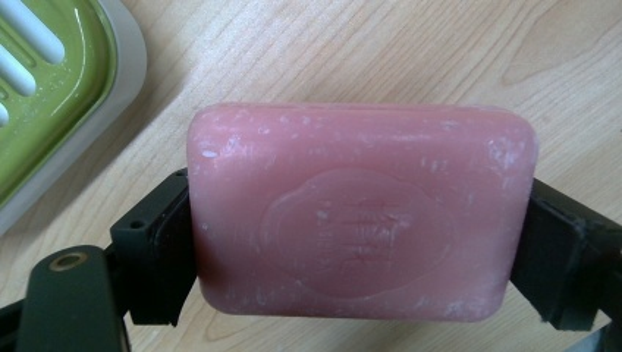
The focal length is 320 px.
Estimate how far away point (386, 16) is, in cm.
11.7
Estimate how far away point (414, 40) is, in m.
0.12
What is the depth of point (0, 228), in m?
0.12
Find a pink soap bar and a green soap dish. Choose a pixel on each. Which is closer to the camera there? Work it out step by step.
Pink soap bar: pixel (360, 200), depth ≈ 6.6 cm
Green soap dish: pixel (72, 43), depth ≈ 8.7 cm
Compare the depths: 6.6 < 8.7
Closer to the camera: pink soap bar
